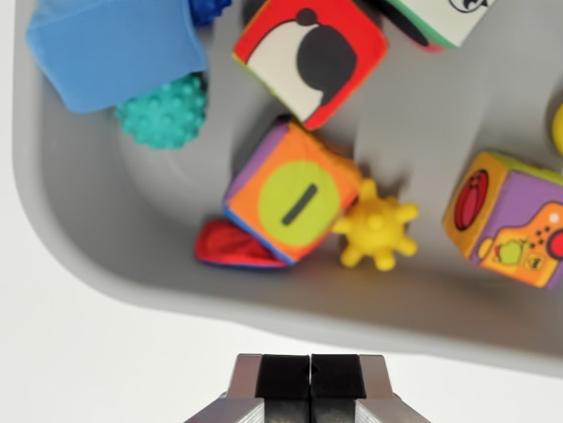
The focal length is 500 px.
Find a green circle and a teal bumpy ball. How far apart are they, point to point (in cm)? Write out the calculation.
Green circle: pixel (288, 191), depth ≈ 36.6 cm
Teal bumpy ball: pixel (167, 111), depth ≈ 36.2 cm
Gap in the image plane ≈ 10.4 cm
Depth gap = 36.6 − 36.2 = 0.4 cm
Distance = √(gap in the image plane² + depth gap²) = √(10.4² + 0.4²) = 10.4 cm
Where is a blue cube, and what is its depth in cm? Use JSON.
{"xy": [118, 47], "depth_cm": 31.0}
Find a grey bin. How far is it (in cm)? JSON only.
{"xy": [112, 266], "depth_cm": 35.7}
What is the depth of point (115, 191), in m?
0.40
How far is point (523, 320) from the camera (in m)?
0.40
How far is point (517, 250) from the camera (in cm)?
37.0
